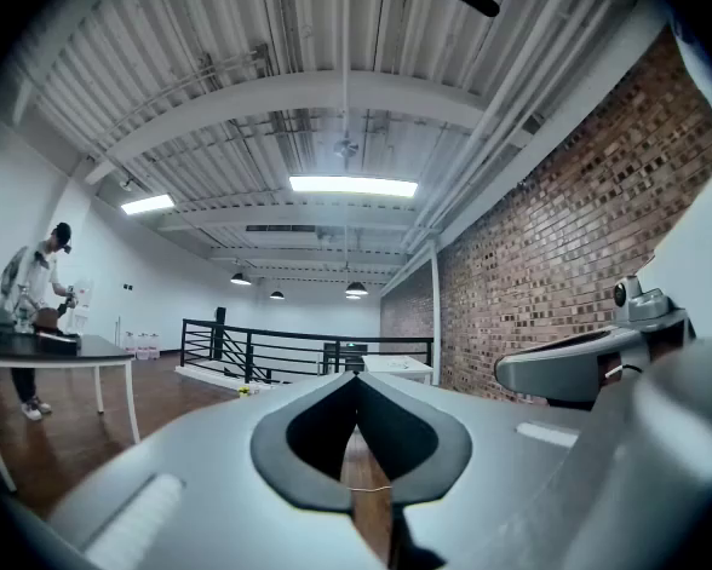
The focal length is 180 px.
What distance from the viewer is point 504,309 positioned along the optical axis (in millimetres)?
1469

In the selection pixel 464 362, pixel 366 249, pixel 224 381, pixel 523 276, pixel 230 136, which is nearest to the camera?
pixel 523 276

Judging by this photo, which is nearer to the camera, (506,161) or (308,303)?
(506,161)

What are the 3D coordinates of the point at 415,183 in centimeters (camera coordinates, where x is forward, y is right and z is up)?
(146.6, 53.4, 90.8)

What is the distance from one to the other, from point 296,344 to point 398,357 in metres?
5.033

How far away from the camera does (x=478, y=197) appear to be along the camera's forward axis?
1817 millimetres

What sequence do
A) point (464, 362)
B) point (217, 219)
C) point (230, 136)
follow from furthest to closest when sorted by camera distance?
point (217, 219)
point (464, 362)
point (230, 136)

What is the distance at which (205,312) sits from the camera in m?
4.116

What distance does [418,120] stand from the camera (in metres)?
1.314

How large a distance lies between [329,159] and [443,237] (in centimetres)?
205.6

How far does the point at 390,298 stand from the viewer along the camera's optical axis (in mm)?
6001

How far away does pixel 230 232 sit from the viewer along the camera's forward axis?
3595mm

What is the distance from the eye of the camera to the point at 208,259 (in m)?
4.206

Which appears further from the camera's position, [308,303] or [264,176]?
[308,303]

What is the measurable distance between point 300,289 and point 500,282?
5.700 m

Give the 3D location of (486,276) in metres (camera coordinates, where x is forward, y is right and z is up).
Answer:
(1.757, 1.421, 0.090)

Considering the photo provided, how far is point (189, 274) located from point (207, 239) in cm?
98.6

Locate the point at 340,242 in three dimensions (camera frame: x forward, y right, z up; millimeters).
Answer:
(3500, -295, 828)

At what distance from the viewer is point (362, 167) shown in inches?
78.74

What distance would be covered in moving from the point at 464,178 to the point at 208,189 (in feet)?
11.316

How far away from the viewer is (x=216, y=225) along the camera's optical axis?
8.904ft

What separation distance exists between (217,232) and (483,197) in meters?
5.014

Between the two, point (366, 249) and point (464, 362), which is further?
point (366, 249)
